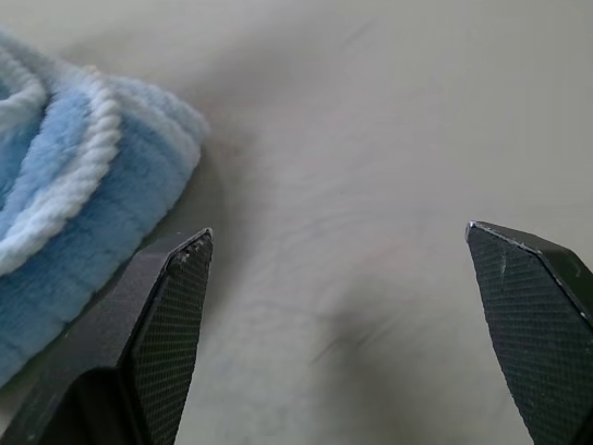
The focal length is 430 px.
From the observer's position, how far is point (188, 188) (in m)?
0.176

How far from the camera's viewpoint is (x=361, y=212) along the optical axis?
0.155m

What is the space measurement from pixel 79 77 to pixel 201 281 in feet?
0.328

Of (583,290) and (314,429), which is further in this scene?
(314,429)

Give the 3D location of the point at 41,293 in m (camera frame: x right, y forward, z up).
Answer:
(-0.075, 0.126, -0.021)

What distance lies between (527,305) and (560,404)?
0.016 metres

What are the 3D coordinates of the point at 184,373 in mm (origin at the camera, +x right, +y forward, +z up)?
(-21, 80, -28)

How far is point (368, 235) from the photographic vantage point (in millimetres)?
150

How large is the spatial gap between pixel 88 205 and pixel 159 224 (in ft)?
0.129

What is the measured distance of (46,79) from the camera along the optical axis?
150mm

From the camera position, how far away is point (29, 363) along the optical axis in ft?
0.469

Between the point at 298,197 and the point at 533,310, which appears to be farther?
the point at 298,197

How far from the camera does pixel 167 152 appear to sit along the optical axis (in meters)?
0.149

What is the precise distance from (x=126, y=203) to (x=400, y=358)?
0.097 m

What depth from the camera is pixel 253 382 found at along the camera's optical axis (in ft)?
0.434

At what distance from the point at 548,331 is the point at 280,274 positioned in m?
0.092

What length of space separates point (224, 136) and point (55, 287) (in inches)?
3.65

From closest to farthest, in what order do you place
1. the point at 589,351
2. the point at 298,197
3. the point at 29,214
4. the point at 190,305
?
the point at 589,351 < the point at 190,305 < the point at 29,214 < the point at 298,197

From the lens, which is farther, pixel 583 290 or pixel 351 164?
pixel 351 164

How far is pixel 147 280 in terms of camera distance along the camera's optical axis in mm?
70

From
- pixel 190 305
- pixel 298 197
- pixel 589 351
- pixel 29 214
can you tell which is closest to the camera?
pixel 589 351

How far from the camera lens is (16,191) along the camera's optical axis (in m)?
0.125

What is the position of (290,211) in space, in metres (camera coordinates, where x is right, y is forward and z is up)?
(-0.002, 0.161, 0.004)
